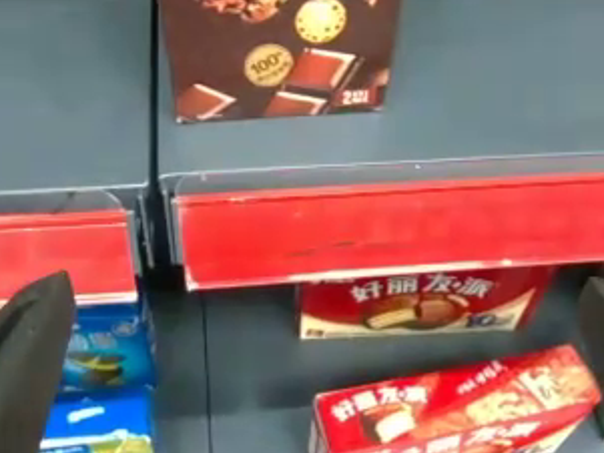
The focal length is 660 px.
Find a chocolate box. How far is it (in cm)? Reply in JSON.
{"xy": [279, 23], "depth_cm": 28.4}
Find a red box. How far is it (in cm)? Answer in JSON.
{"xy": [410, 429], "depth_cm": 56.2}
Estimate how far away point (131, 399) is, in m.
0.55
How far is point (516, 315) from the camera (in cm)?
73.2
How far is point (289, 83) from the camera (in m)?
0.31
